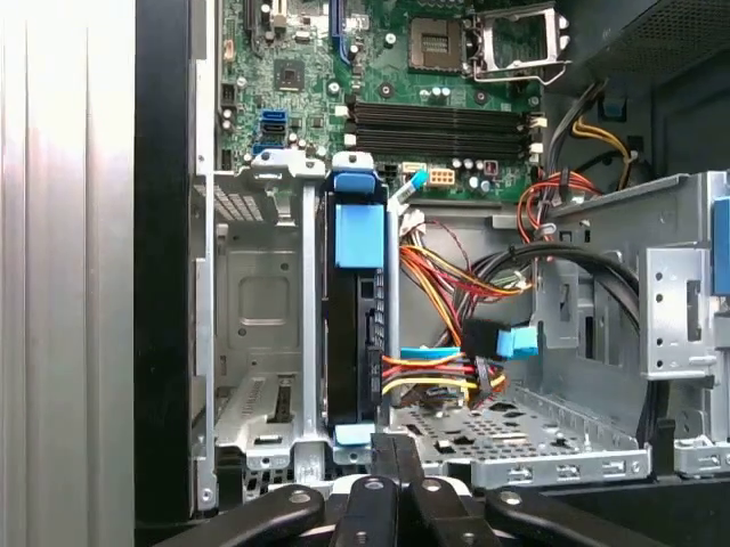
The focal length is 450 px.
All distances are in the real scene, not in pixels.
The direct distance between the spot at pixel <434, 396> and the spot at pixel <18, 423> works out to 28.7 cm.
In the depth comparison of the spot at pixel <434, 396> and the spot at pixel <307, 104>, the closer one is the spot at pixel <434, 396>.
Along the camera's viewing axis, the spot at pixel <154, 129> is 16.2 cm out.
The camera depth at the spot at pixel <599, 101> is 36.7 cm.
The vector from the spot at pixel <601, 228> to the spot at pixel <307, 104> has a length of 21.8 cm.
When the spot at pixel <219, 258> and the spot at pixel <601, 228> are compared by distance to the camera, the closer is the spot at pixel <601, 228>.
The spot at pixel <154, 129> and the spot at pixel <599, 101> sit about 35.0 cm from each other.
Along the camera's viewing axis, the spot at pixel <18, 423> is 31.1 cm out.
